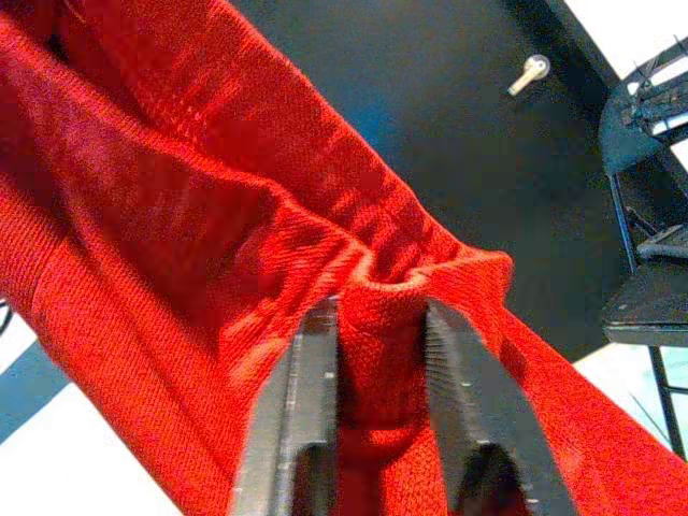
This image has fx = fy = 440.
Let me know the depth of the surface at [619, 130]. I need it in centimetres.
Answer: 88.1
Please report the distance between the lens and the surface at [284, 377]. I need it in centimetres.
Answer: 7.8
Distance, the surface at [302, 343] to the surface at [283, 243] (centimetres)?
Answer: 3.9
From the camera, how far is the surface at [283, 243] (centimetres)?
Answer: 11.6
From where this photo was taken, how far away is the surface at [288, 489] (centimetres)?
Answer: 6.3
